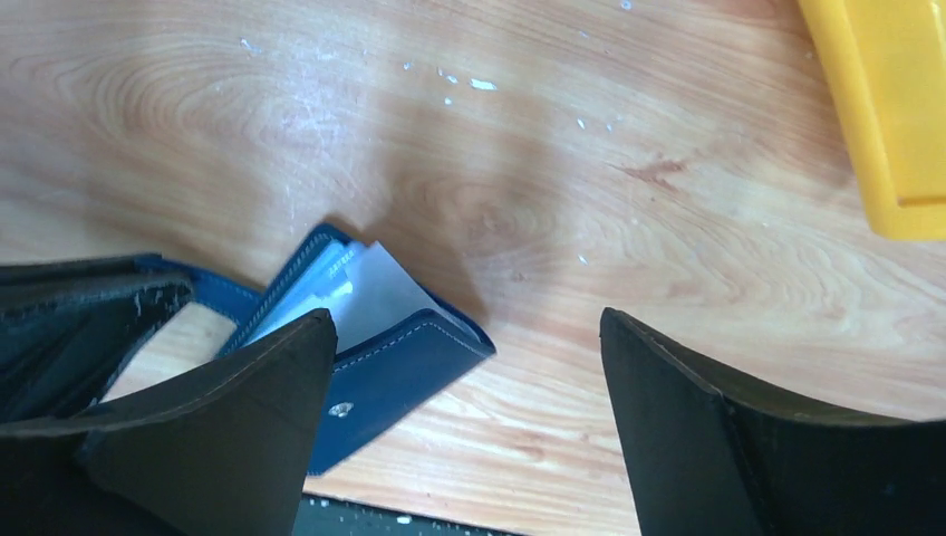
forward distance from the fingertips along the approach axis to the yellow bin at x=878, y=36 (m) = 0.051
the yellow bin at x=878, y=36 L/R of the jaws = right
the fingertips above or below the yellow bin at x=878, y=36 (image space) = below
